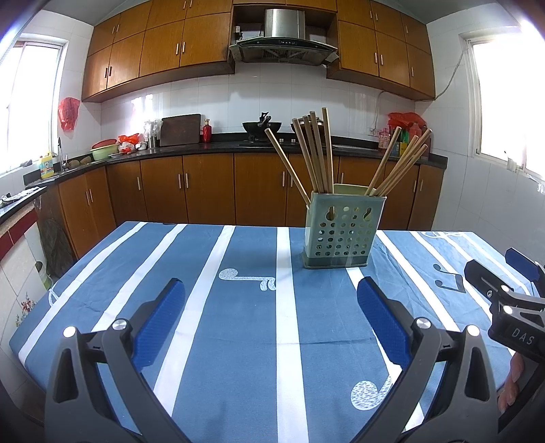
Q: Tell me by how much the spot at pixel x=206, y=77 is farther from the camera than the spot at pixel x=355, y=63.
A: 0.32 m.
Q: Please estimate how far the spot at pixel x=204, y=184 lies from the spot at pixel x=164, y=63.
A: 1.17 m.
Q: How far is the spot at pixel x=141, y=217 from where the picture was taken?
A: 1.54 m.
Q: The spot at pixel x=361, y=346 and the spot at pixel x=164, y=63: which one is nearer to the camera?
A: The spot at pixel x=361, y=346.
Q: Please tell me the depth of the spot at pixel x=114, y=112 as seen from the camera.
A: 1.62 m.
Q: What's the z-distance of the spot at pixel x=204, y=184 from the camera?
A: 1.46 m.
